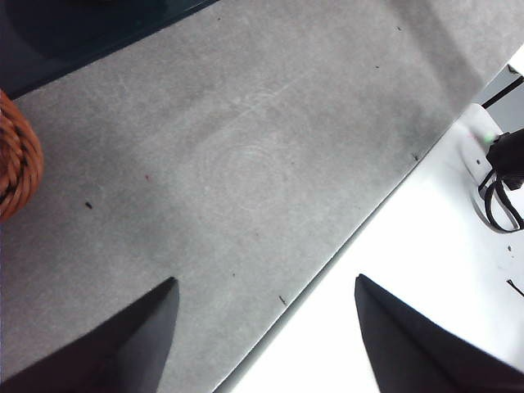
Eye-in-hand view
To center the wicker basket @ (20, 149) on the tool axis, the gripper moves 12cm to the left and 3cm up.
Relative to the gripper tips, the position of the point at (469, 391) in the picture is lower.
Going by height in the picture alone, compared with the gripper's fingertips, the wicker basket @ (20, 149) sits higher.
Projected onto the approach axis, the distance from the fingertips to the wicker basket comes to 8cm.
